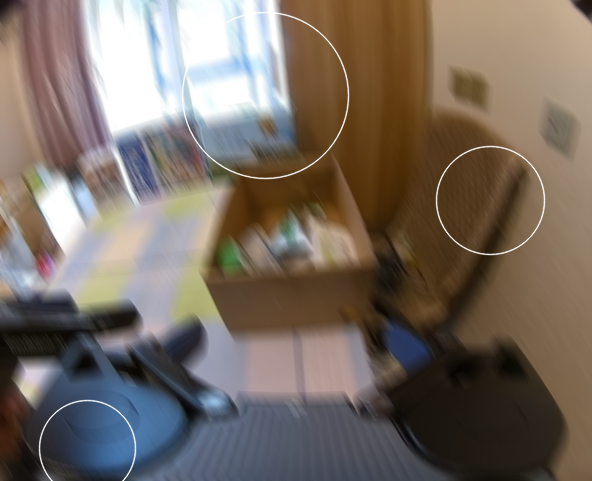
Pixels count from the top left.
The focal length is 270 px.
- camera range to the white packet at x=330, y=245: 42.2cm
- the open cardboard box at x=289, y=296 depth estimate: 34.4cm
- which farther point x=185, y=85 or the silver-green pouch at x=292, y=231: point x=185, y=85
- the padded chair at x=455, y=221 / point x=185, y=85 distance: 171.0cm
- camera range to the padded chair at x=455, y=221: 68.1cm
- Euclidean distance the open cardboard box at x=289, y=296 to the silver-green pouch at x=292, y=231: 17.3cm
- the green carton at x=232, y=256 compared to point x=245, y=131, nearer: the green carton at x=232, y=256
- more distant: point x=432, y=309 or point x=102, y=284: point x=432, y=309
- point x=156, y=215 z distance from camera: 70.9cm
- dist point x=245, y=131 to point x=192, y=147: 16.4cm
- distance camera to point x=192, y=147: 72.2cm
